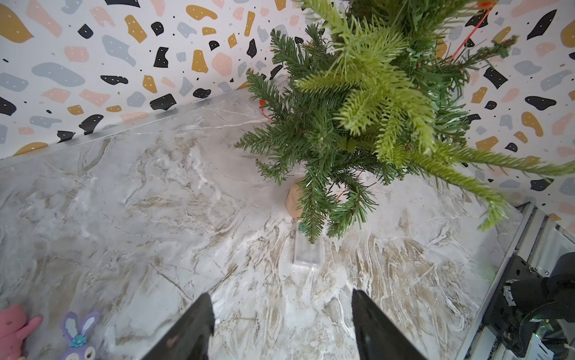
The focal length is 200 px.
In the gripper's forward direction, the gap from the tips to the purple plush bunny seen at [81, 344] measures 8.1 centimeters.
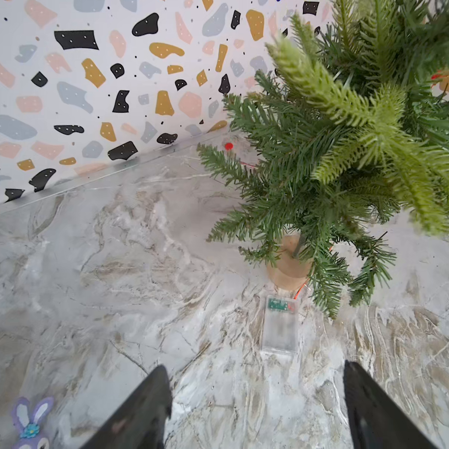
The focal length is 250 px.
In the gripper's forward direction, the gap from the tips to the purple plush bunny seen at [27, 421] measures 9.7 centimeters.
